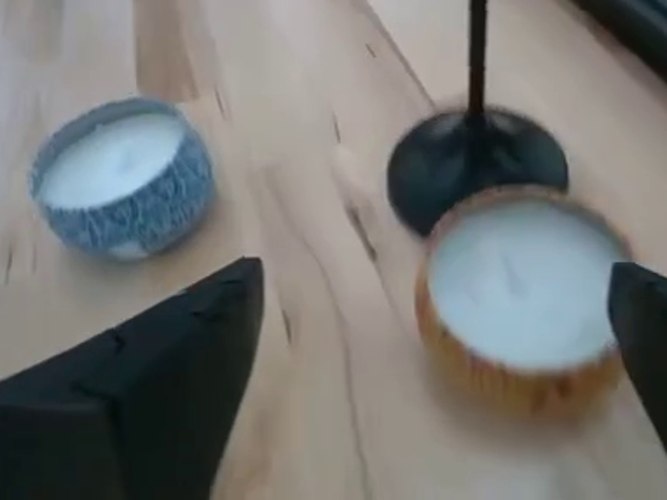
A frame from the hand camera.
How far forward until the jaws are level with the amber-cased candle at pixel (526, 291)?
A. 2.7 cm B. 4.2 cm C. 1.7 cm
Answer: B
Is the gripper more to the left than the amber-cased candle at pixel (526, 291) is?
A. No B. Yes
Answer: B
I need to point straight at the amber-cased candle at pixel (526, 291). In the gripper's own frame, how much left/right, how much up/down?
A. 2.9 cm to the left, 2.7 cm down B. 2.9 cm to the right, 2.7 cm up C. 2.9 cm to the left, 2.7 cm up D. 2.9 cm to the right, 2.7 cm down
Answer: D
